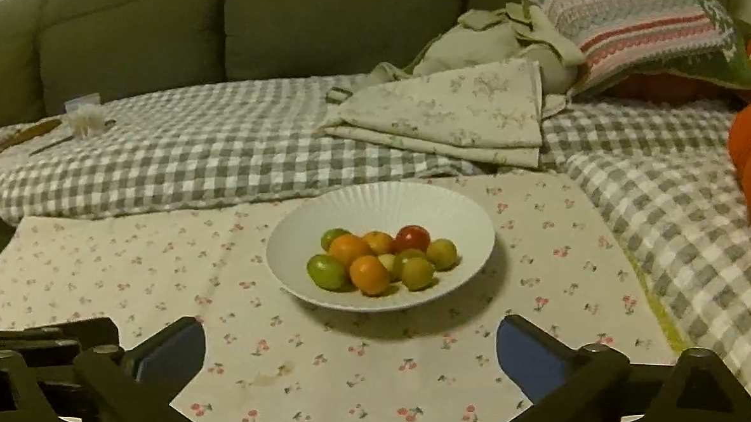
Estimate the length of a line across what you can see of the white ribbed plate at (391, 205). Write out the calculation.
Actual size ≈ 20.9 cm
Opposite edges: (266, 262), (494, 232)
Size in pixels = √((494 - 266)² + (262 - 232)²) = 230 px
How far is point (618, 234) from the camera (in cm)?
41.1
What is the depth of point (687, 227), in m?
0.343
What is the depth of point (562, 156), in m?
0.572
